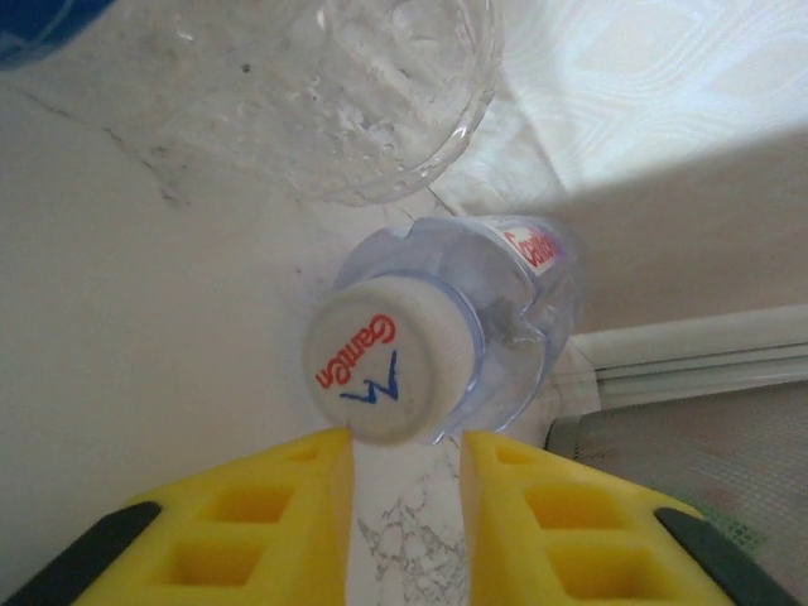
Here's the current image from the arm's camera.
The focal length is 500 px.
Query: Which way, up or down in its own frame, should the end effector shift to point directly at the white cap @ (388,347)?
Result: up
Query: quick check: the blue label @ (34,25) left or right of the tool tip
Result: left
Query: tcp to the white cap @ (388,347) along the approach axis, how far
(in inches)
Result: 0.2
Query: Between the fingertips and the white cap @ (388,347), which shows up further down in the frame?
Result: the fingertips
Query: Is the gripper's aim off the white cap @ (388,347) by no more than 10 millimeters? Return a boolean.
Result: false
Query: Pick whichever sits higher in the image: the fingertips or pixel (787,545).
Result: the fingertips
